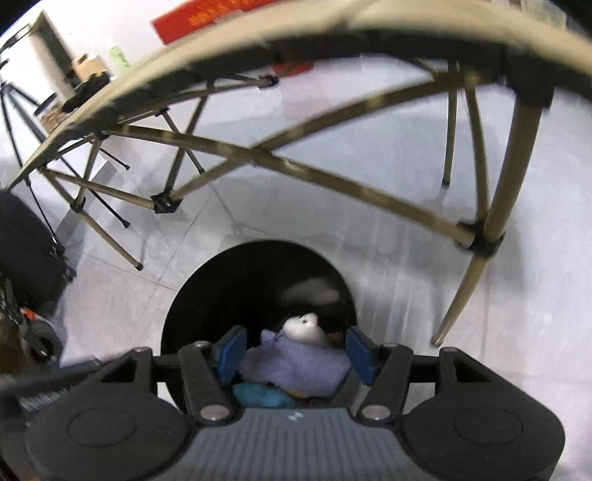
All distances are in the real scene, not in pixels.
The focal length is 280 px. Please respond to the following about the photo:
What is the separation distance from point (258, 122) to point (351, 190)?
103.5cm

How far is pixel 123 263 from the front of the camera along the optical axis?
0.82 metres

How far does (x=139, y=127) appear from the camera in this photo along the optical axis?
22.3 centimetres

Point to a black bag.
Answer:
[26, 252]

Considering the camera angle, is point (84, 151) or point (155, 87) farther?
point (84, 151)

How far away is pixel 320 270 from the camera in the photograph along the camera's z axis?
298 mm

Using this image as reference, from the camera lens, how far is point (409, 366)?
7.9 centimetres

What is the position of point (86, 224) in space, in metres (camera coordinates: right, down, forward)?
(-1.084, -0.218, 1.099)

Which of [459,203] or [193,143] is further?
[459,203]

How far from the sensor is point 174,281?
700 millimetres

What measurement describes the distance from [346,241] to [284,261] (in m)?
0.32

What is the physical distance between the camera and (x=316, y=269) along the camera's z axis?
0.30m

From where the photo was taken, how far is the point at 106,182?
4.205ft

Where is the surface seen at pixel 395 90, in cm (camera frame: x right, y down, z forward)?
(6.2, -11.1, 13.9)

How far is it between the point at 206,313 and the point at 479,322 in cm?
48.3

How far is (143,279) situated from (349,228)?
61.6 cm

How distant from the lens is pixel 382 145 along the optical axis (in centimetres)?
76.2

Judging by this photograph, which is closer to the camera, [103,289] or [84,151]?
[103,289]
